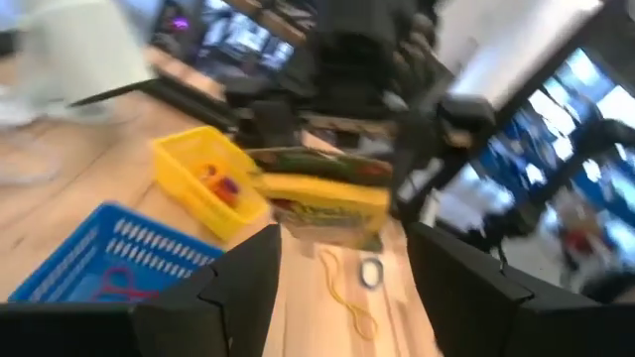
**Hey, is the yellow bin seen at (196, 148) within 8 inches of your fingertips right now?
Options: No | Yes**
No

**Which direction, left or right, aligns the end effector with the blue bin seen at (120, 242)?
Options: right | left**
left

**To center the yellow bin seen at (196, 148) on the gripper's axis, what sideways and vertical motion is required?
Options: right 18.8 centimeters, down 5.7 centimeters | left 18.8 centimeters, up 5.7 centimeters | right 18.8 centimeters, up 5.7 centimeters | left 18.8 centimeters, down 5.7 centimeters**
left 18.8 centimeters, down 5.7 centimeters

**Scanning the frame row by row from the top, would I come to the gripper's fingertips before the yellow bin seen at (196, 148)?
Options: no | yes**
no

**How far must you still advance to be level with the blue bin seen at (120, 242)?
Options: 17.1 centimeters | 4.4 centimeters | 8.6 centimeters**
17.1 centimeters

